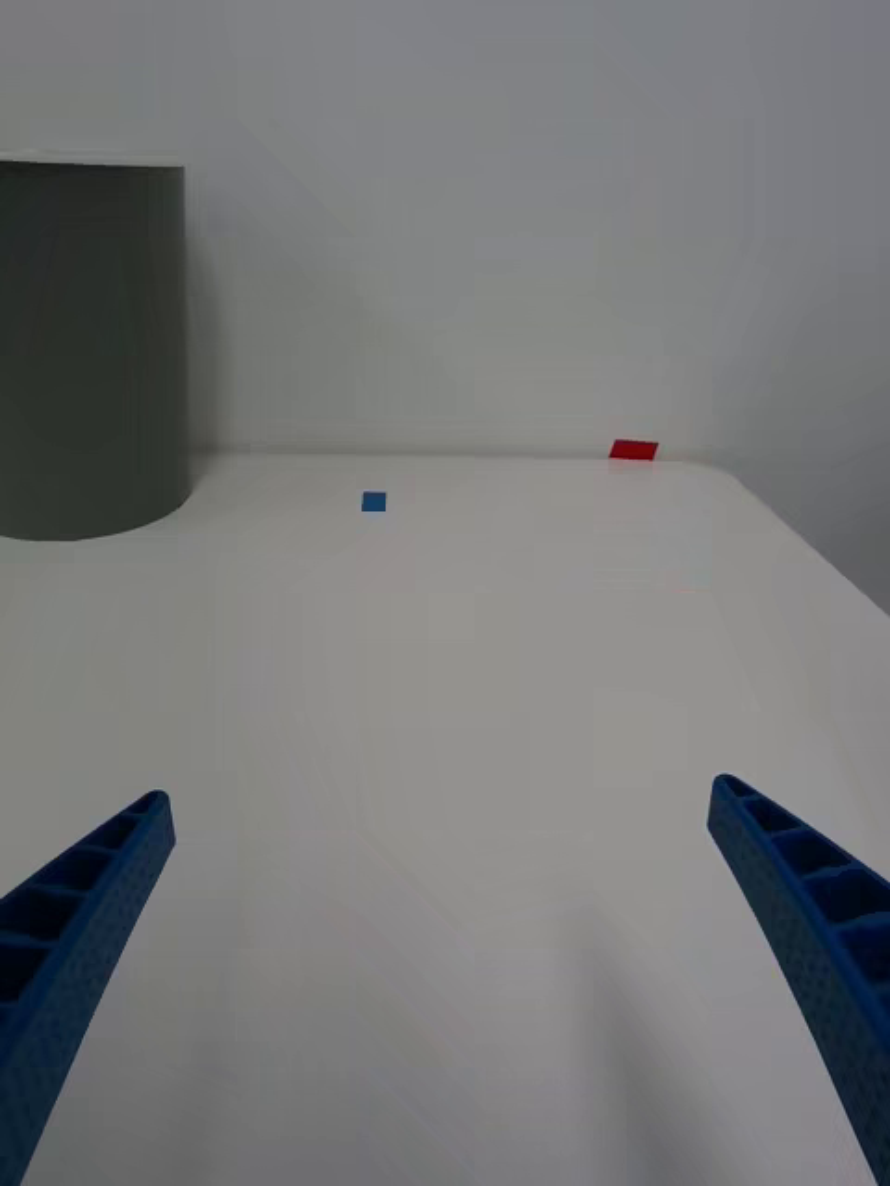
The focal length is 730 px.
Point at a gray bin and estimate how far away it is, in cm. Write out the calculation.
Location: (89, 354)
Endpoints: (95, 165), (95, 536)
Size in pixels = 536 - 165 = 371 px
Real size ≈ 22.7 cm
Depth = focal length · real size / size in pixels = 730 · 22.7 / 371 = 44.7 cm
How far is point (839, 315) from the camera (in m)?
0.641
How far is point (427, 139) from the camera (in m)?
0.544
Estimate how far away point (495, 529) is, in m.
0.549
